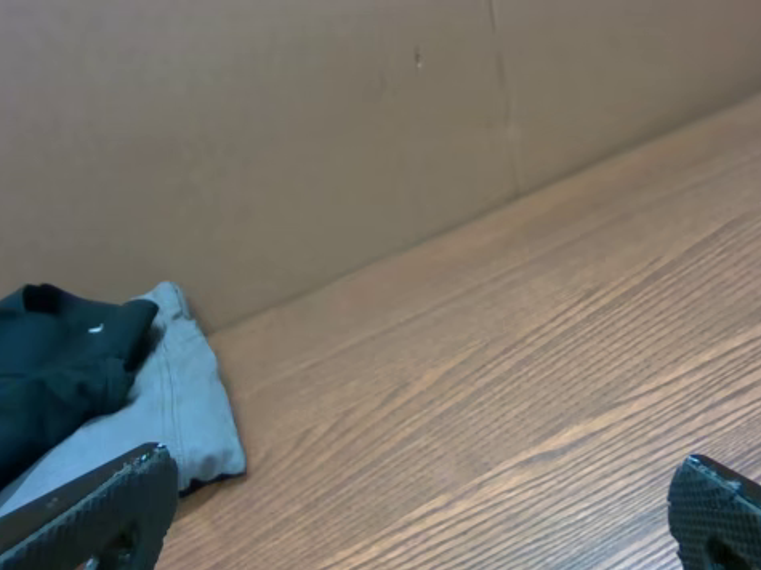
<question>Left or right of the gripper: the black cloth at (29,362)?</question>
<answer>left</answer>
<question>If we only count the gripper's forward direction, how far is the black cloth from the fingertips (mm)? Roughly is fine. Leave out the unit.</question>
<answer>247</answer>
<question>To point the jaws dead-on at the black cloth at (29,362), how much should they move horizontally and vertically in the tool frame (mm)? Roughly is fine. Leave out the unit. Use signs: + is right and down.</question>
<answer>(-296, 145)</answer>
